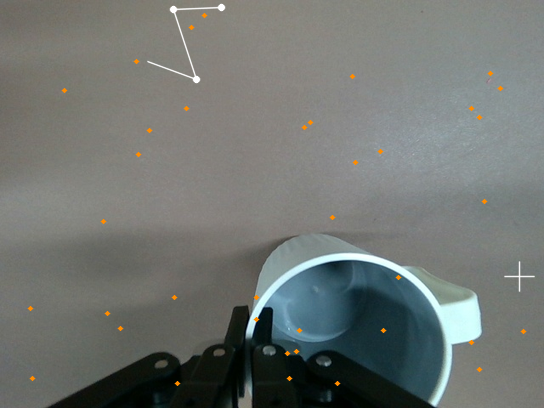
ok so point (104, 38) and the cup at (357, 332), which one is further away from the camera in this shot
Point (104, 38).
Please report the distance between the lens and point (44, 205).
9.7 inches.
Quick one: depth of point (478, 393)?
9.4 inches.
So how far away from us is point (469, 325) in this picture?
5.8 inches.
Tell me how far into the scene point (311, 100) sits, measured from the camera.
9.3 inches.
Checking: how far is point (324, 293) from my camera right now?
8.7 inches.
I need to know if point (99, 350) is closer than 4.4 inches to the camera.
No.
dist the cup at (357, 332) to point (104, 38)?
10.7 inches.
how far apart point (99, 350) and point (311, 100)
9.7 inches.
